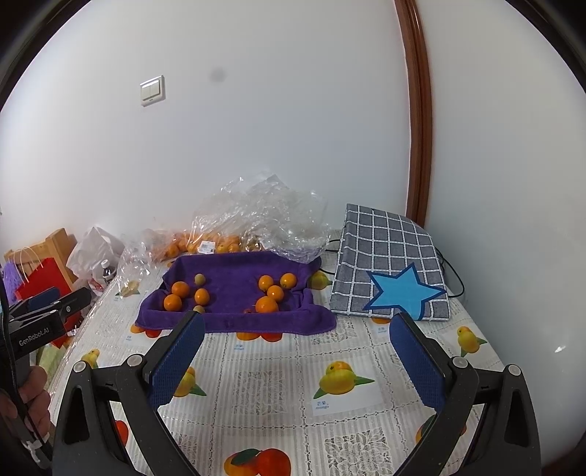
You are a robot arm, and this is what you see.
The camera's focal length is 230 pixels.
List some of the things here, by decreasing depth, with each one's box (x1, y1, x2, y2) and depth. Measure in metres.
1. gray checkered cloth: [330, 204, 450, 321]; 0.522 m
2. purple cloth tray: [136, 251, 336, 335]; 0.512 m
3. orange fruit: [280, 273, 297, 289]; 0.458 m
4. orange fruit: [258, 275, 274, 292]; 0.457 m
5. white light switch: [140, 75, 165, 106]; 0.454 m
6. orange fruit: [171, 281, 190, 299]; 0.440 m
7. orange fruit: [267, 285, 284, 302]; 0.428 m
8. orange fruit: [194, 288, 210, 306]; 0.425 m
9. orange fruit: [163, 294, 182, 311]; 0.406 m
10. orange fruit: [255, 296, 279, 313]; 0.385 m
11. orange fruit: [236, 332, 261, 341]; 0.372 m
12. orange fruit: [260, 333, 282, 342]; 0.370 m
13. orange fruit: [145, 330, 162, 338]; 0.361 m

